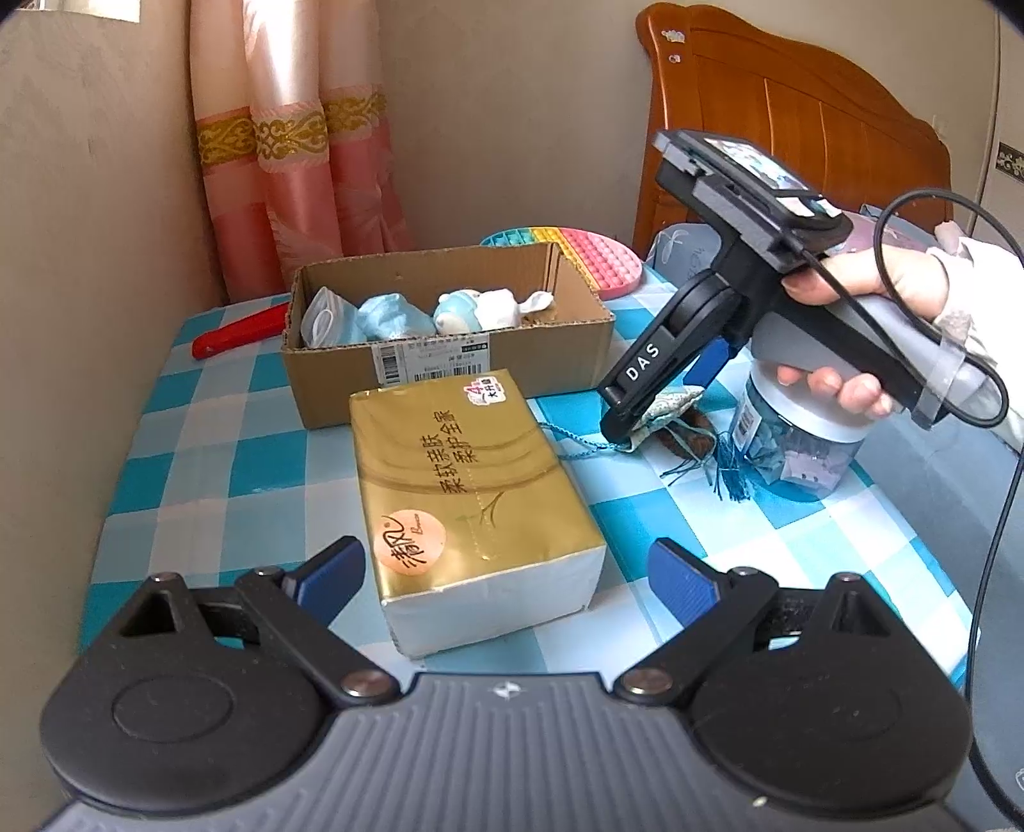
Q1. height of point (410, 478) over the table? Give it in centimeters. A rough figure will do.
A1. 6

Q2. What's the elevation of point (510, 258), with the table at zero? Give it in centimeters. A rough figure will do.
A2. 6

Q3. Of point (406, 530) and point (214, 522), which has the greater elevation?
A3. point (406, 530)

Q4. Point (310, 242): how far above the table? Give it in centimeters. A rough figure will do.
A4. 4

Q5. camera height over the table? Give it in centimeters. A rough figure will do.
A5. 22

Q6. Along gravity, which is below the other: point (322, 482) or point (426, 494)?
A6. point (322, 482)

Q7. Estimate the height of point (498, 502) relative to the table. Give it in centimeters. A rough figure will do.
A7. 6

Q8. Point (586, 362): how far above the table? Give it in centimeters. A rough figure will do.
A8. 3

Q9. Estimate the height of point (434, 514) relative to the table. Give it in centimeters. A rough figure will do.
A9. 6

